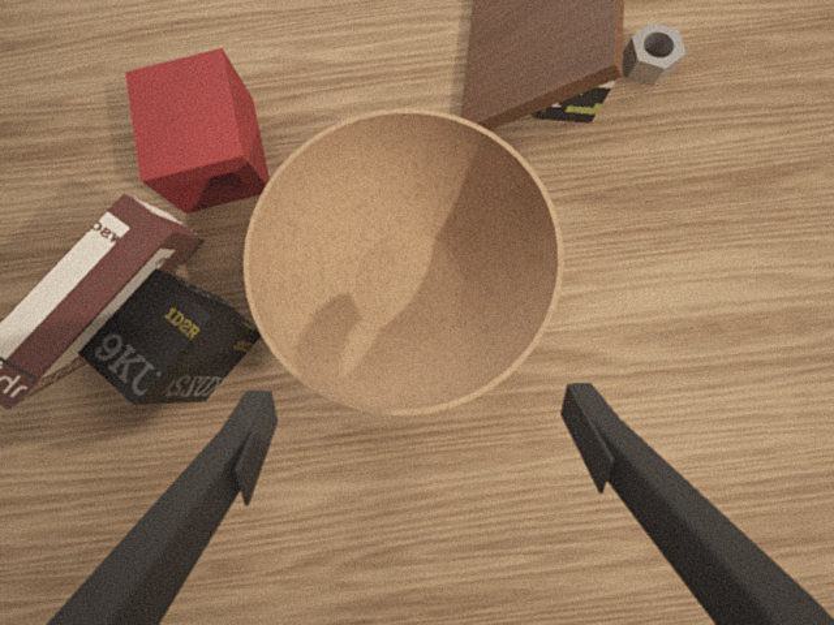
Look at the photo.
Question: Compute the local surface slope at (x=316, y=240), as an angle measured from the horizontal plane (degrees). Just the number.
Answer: 49

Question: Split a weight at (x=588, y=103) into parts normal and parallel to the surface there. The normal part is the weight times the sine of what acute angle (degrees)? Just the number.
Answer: 0

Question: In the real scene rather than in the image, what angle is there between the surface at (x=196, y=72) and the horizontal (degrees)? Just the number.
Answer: 0

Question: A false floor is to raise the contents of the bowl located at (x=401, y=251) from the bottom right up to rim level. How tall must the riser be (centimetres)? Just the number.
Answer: 6.5

